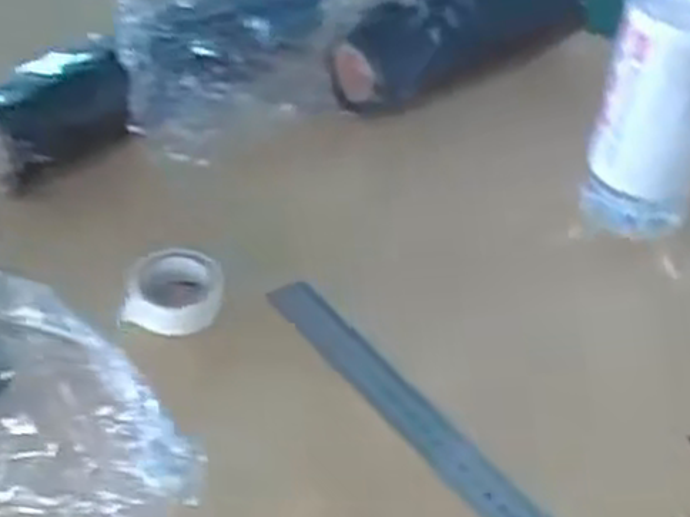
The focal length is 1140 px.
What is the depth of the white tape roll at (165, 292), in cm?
65.0
